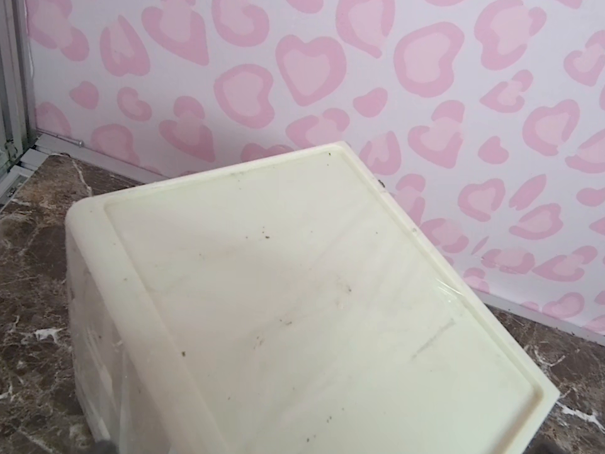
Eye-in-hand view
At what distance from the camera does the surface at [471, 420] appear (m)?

0.198

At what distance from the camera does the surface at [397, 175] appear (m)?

0.512

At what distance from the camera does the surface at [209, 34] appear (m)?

0.427

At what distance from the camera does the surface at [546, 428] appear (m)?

0.483

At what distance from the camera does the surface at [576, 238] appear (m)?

0.542

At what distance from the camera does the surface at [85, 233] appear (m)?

0.195

